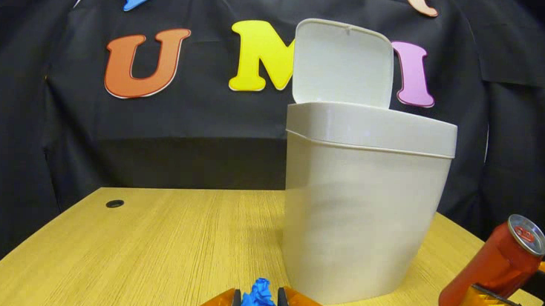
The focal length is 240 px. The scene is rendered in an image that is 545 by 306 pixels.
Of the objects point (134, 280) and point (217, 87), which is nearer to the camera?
point (134, 280)

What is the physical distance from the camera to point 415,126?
0.200 meters

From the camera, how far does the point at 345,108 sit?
19.4 centimetres

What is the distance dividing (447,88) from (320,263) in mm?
847

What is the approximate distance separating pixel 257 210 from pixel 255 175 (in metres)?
0.165

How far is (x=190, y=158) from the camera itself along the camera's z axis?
0.676 m

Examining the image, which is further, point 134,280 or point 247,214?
point 247,214

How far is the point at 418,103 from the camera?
663mm

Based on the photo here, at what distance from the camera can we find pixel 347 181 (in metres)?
0.209

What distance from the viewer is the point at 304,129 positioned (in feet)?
0.786

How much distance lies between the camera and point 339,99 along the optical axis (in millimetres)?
374

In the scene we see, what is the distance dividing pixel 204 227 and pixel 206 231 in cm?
2.0

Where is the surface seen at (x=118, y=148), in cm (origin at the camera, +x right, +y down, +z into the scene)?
(-47.3, -3.7, 62.7)

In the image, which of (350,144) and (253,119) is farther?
(253,119)

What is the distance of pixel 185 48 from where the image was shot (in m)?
0.638

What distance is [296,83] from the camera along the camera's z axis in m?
0.363

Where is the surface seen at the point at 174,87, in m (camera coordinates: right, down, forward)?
(-0.285, -0.232, 0.643)

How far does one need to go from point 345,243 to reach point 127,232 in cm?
42.9

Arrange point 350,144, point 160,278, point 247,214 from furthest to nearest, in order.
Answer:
point 247,214, point 160,278, point 350,144

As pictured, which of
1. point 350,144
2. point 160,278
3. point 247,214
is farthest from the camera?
point 247,214

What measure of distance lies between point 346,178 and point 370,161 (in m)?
0.029

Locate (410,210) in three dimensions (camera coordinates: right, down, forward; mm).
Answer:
(154, 64, 224)

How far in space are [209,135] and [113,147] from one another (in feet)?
1.018
